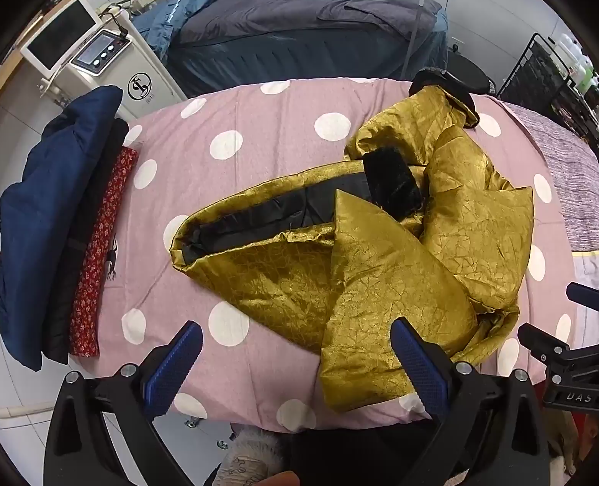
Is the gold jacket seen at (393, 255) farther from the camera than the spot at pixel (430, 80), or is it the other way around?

The spot at pixel (430, 80).

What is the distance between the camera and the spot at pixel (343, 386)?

7.4 inches.

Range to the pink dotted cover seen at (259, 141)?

15.0 inches.

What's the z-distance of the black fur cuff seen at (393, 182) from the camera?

10.3 inches.

